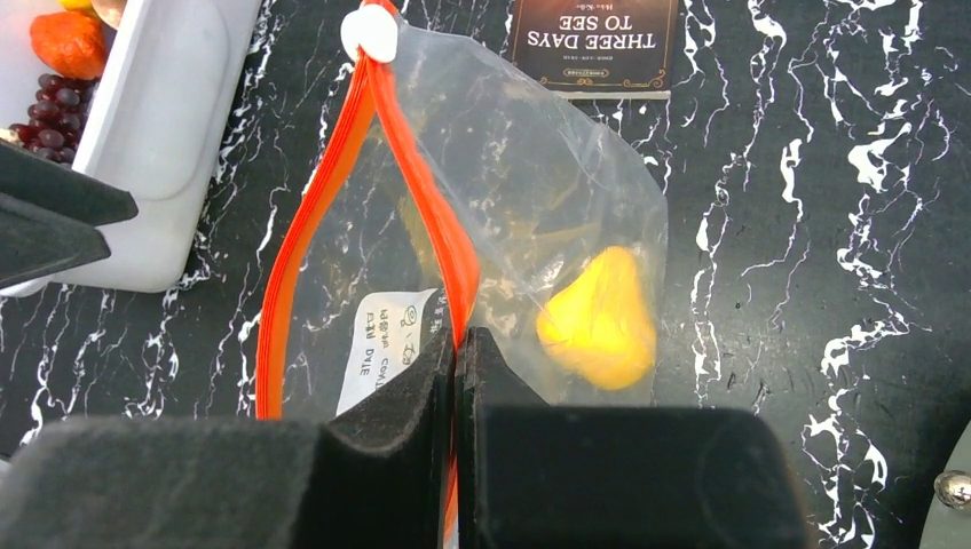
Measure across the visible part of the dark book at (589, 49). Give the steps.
Physical size ≈ 13.9 cm
Edge pixels: (510, 49), (670, 49)
Apparent size = 670 − 510 = 160 px
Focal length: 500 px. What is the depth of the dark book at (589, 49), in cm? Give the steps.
Distance = focal length × physical size ÷ apparent size = 500 × 13.9 ÷ 160 = 43.4 cm
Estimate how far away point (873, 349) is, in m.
0.35
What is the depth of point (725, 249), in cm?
38.6
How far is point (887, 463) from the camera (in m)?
0.33
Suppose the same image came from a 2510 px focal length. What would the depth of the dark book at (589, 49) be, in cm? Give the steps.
Distance = focal length × physical size ÷ apparent size = 2510 × 13.9 ÷ 160 = 218.1 cm
